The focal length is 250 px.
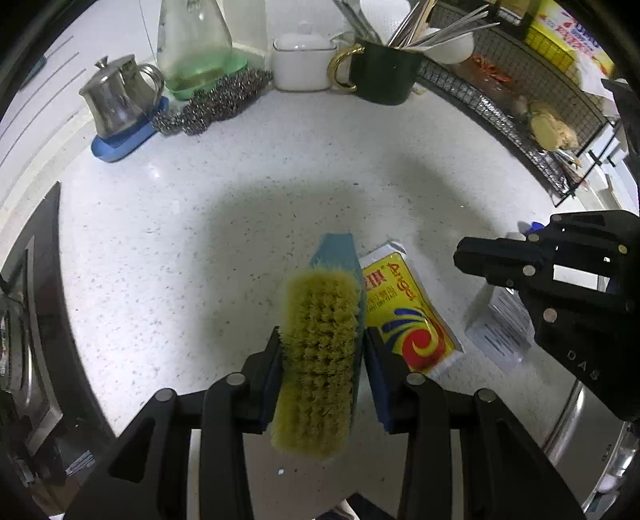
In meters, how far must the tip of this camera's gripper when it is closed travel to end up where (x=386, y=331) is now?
0.042

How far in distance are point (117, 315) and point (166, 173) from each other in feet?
0.435

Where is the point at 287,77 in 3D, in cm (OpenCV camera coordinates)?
(-3.7, -20.3, 19.8)

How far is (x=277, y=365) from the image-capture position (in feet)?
0.298

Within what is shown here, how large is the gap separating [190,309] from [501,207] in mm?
283

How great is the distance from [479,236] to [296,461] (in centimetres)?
21.7

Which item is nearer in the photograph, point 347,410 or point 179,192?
point 347,410

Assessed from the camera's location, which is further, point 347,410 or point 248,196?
point 248,196

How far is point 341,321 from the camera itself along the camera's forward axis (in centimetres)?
10.1

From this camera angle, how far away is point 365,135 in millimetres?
204

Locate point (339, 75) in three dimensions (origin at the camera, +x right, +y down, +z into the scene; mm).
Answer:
(18, -210, 203)

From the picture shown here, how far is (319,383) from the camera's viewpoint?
0.092m

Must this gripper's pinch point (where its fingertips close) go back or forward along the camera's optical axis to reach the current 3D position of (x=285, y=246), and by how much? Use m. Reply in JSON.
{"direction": "forward", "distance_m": 0.031}

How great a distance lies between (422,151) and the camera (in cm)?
20.4

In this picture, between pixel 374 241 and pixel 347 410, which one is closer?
pixel 347 410

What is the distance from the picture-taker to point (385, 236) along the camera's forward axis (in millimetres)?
168

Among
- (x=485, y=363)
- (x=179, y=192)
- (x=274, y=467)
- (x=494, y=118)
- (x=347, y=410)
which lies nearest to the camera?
(x=347, y=410)

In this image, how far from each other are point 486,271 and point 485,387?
0.096 meters

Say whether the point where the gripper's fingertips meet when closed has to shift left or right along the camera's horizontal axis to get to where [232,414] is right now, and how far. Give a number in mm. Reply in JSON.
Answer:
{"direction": "left", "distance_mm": 26}

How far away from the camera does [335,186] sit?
0.180 metres

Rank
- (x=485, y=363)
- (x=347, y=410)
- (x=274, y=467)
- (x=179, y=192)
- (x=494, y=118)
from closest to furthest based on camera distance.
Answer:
(x=347, y=410)
(x=274, y=467)
(x=485, y=363)
(x=179, y=192)
(x=494, y=118)

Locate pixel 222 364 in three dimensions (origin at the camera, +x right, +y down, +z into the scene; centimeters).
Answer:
(-6.1, 5.8, 13.3)

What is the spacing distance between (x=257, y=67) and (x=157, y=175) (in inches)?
6.61

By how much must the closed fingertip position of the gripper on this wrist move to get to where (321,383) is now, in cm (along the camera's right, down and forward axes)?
(0.0, 1.2, -3.8)

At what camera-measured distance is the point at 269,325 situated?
14.4cm

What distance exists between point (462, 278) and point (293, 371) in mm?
138

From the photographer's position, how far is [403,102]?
22.9 cm
